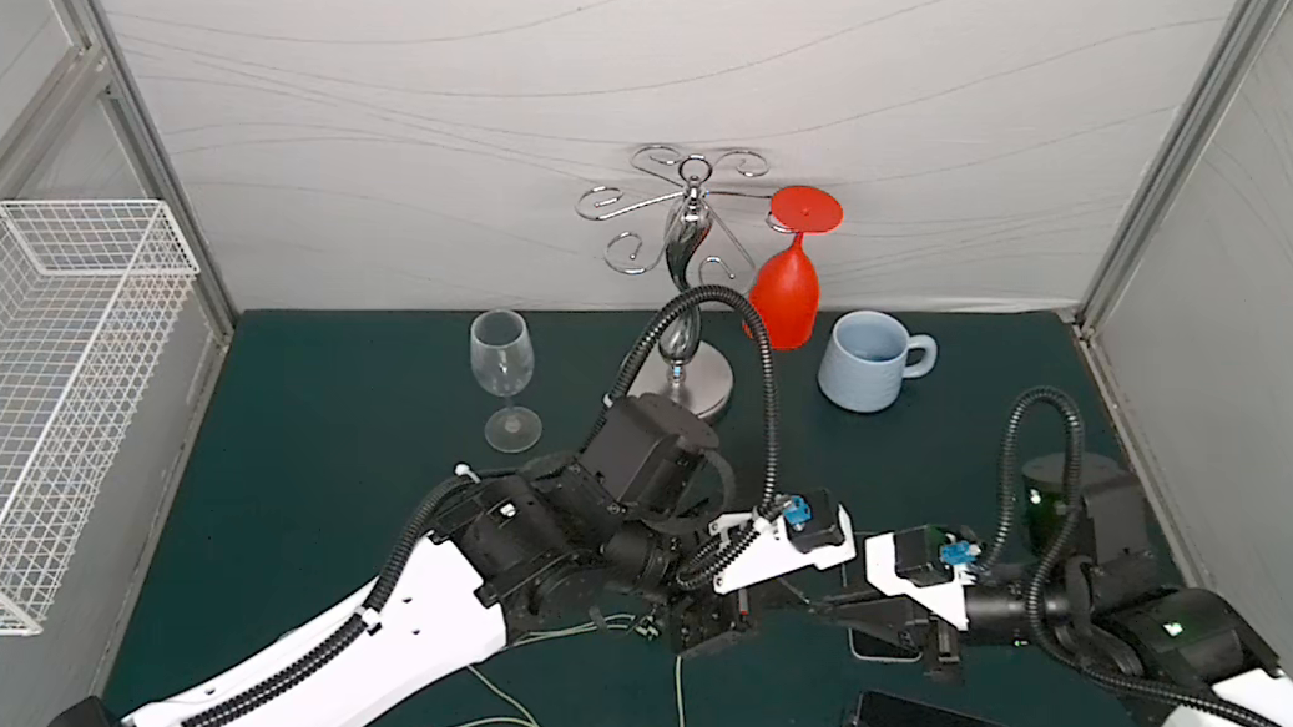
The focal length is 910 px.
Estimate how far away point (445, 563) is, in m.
0.49
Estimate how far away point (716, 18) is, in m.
0.94
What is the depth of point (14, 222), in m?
0.79
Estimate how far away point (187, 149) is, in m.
1.06
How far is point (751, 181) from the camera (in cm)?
97.8
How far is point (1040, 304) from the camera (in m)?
1.25
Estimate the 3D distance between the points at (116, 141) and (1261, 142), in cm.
123.7
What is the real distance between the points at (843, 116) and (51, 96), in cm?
82.0
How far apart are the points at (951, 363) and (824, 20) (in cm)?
45.6
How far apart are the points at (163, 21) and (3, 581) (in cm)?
63.7
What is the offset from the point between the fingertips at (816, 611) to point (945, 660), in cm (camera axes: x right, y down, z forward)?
7.1, 1.5, -7.5
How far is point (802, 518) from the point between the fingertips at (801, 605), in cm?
13.9
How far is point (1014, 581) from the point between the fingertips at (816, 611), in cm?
14.3
